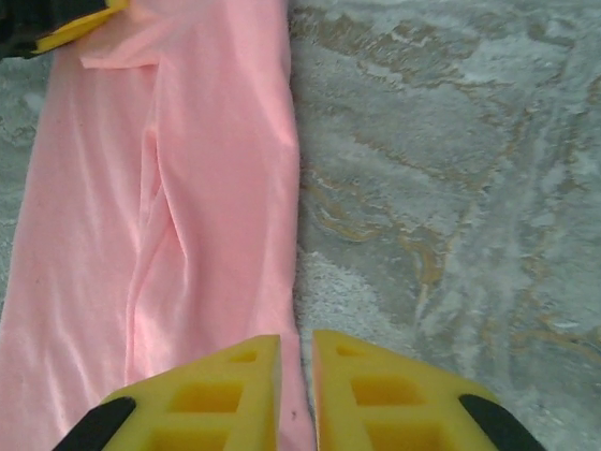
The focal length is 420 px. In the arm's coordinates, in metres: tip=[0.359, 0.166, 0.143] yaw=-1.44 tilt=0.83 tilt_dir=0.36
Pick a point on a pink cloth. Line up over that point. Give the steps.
Pink cloth: at (154, 255)
Going straight down, the gripper lands at: (358, 351)
Offset right in the picture ~ -0.117 m
Offset up in the picture ~ 0.055 m
Picture right, in the arm's axes = (cos(yaw), sin(yaw)) = (cos(-1.44), sin(-1.44)) = (0.130, -0.991)
Picture up, in the arm's axes = (-sin(yaw), cos(yaw)) = (0.991, 0.130)
Move = offset right * picture right + offset up * picture up = -0.117 * (0.130, -0.991) + 0.055 * (0.991, 0.130) = (0.039, 0.123) m
New position = tip + move = (0.359, 0.166) + (0.039, 0.123) = (0.398, 0.289) m
Distance to move = sqrt(0.039**2 + 0.123**2) = 0.129 m
Lined up already (within 0.02 m)? 0.129 >= 0.02, so no
